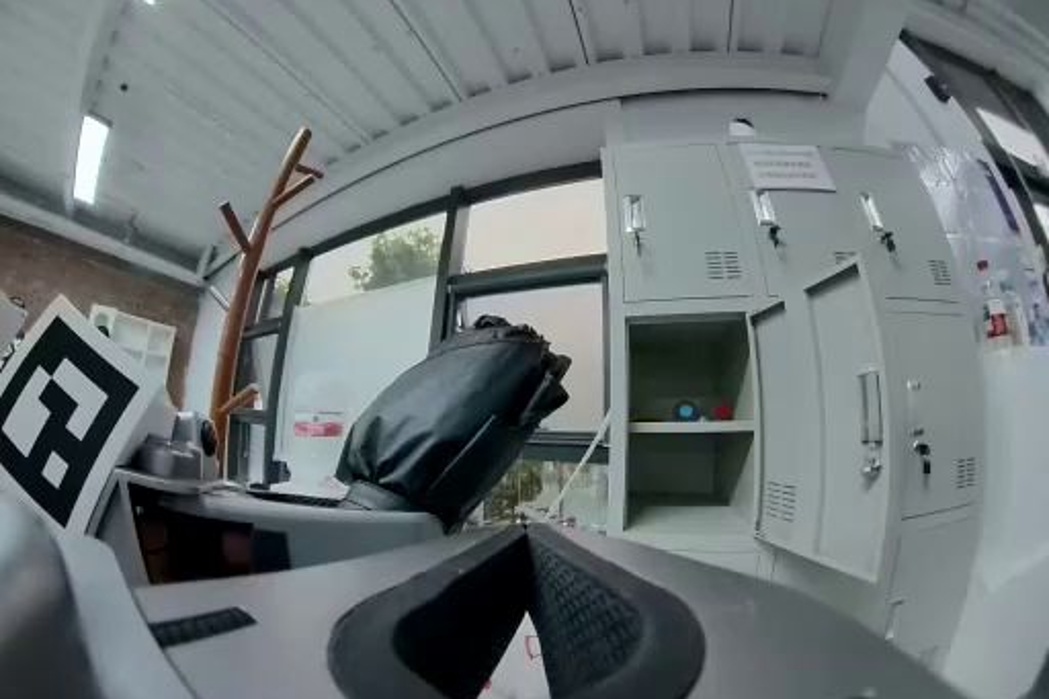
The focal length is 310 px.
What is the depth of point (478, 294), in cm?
165.0
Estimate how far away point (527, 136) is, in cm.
145.2
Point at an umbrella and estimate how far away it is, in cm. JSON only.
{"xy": [451, 417], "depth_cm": 14.6}
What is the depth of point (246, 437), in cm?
238.8
